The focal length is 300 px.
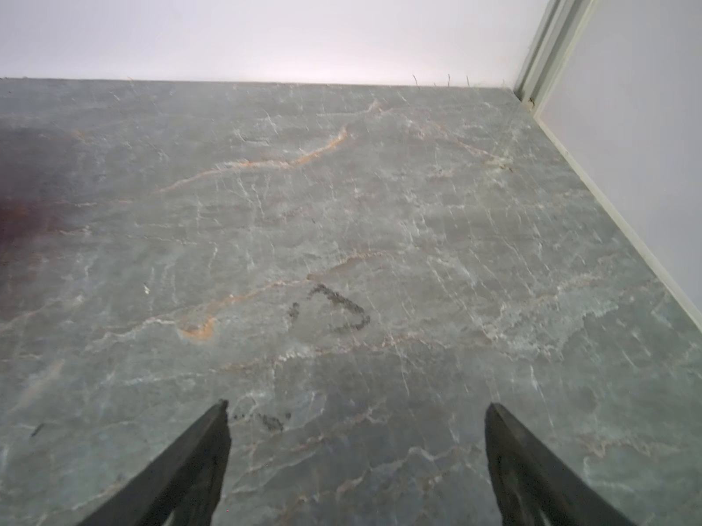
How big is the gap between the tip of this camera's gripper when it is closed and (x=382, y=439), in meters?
0.06

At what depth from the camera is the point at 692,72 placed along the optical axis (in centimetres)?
21.7

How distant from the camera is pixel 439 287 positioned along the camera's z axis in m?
0.19

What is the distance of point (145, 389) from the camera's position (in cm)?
15.3

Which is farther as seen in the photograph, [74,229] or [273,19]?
[273,19]

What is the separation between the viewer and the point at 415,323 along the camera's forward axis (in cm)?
17.8

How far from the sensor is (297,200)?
0.24 meters

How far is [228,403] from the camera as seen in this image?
15.0 centimetres

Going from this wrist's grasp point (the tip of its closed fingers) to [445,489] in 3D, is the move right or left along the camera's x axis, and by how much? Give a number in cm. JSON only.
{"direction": "right", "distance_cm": 4.1}

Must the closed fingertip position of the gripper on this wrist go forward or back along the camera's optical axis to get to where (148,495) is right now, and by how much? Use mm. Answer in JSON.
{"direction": "back", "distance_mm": 31}

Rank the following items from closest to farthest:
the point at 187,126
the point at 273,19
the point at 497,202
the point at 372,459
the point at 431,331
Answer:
1. the point at 372,459
2. the point at 431,331
3. the point at 497,202
4. the point at 187,126
5. the point at 273,19

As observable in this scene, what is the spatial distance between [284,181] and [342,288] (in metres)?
0.11

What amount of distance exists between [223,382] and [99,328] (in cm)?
8.2

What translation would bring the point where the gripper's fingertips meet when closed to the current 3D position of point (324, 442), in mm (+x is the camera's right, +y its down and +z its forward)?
(-13, 32, 46)

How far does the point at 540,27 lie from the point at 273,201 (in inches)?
14.57

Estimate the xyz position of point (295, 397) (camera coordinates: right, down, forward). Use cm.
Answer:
(-2.8, 6.4, 15.3)

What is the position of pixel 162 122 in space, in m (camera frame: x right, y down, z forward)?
(-0.190, -0.133, 0.295)

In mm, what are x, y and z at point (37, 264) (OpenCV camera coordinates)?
(-203, 1, 194)

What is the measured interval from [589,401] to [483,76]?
36.8 cm

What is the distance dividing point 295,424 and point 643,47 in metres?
0.39

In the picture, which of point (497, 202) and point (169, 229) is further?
point (497, 202)

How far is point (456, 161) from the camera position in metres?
0.27

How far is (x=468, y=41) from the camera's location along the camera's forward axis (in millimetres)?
346

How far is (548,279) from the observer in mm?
199

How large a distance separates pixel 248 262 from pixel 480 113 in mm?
301

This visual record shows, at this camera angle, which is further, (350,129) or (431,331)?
(350,129)

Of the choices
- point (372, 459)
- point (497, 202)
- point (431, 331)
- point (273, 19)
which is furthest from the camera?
point (273, 19)
